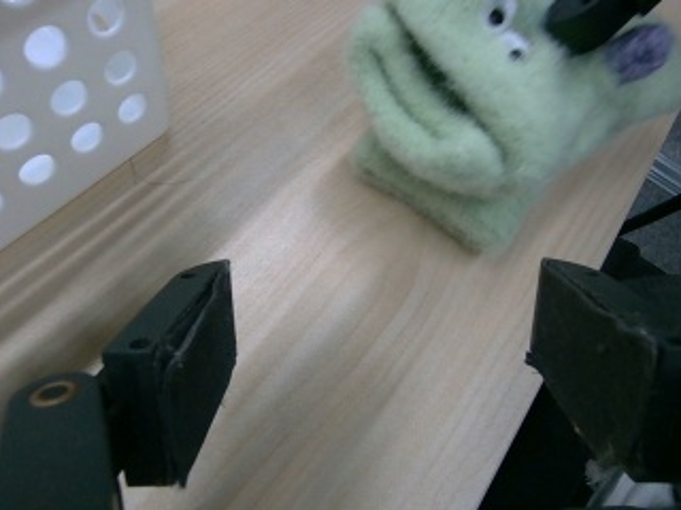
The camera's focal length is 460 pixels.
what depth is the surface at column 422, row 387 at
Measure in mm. Around 135 mm.
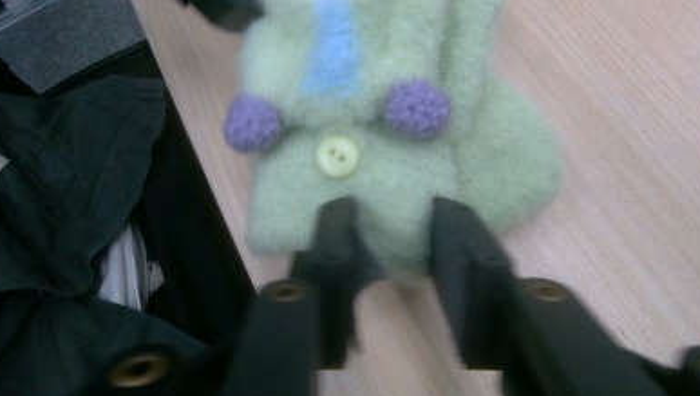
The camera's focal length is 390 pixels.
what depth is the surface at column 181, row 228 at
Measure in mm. Around 231 mm.
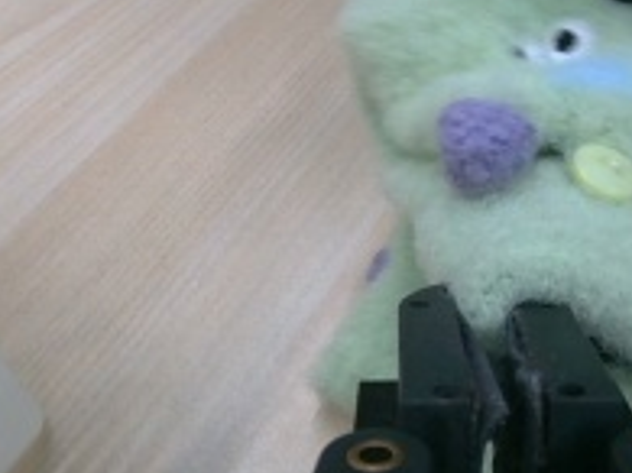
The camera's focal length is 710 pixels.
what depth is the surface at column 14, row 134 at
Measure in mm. Around 218 mm.
